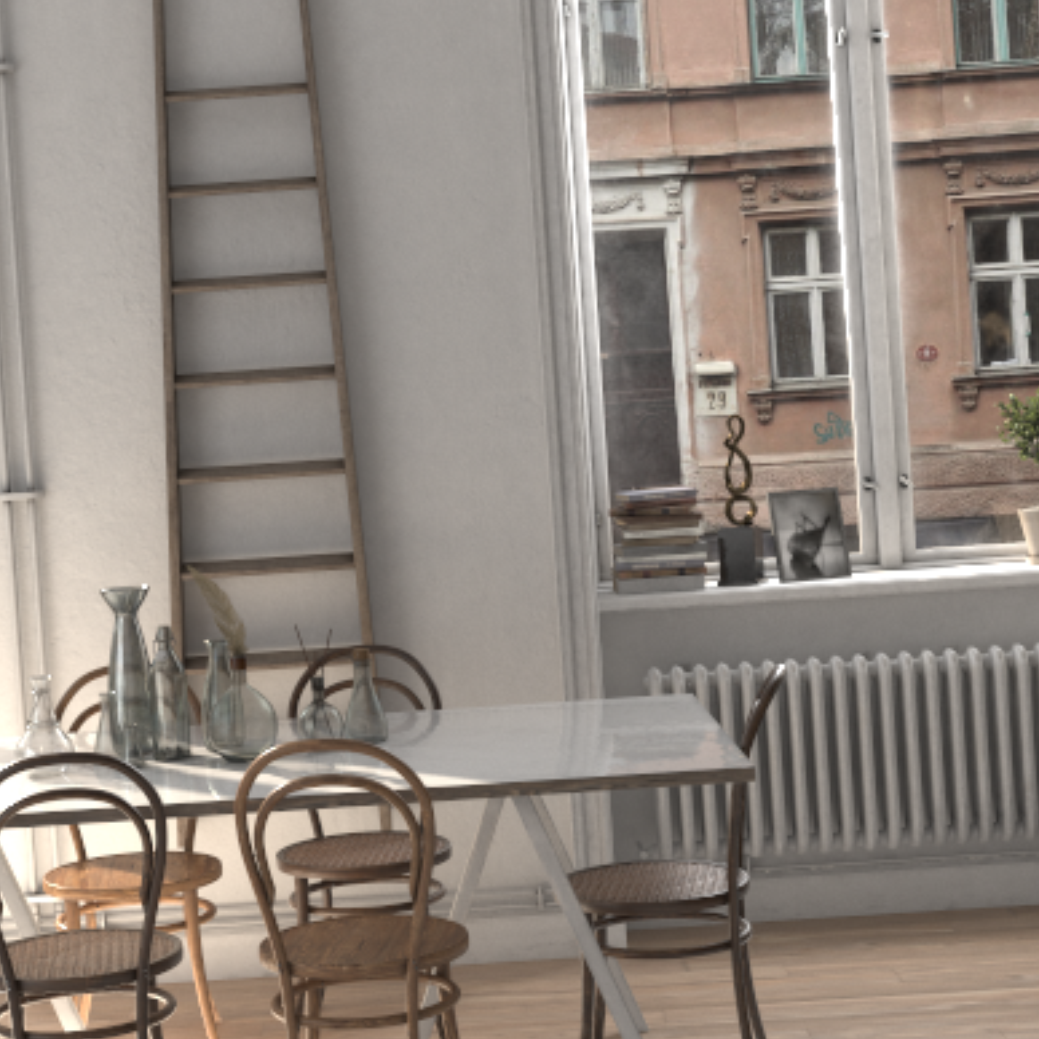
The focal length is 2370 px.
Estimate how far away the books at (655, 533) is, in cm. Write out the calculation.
Edges: (620, 534), (703, 532)
Actual size ≈ 23.8 cm
Size in the image = √((703 - 620)² + (534 - 532)²) = 83 px
Depth = focal length × actual size / size in the image = 2370 × 23.8 / 83 = 679.6 cm
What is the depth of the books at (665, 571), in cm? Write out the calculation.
Edges: (613, 571), (706, 573)
Actual size ≈ 26.7 cm
Size in the image = √((706 - 613)² + (573 - 571)²) = 93 px
Depth = focal length × actual size / size in the image = 2370 × 26.7 / 93 = 680.4 cm
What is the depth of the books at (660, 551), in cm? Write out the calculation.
Edges: (614, 552), (706, 552)
Actual size ≈ 26.4 cm
Size in the image = 706 - 614 = 92 px
Depth = focal length × actual size / size in the image = 2370 × 26.4 / 92 = 680.1 cm
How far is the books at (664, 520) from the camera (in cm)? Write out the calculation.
Edges: (614, 522), (702, 522)
Actual size ≈ 25.2 cm
Size in the image = 702 - 614 = 88 px
Depth = focal length × actual size / size in the image = 2370 × 25.2 / 88 = 678.7 cm
